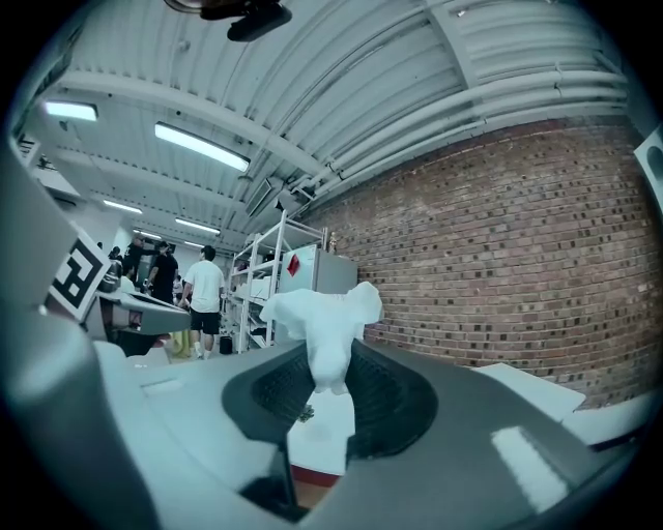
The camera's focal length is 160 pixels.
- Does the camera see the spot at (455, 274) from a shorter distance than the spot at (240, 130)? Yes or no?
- yes
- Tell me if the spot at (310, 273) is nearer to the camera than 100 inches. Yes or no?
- yes
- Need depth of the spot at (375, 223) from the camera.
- 59.6 inches
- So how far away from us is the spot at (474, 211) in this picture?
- 32.9 inches
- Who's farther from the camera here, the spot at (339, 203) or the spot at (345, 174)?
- the spot at (339, 203)
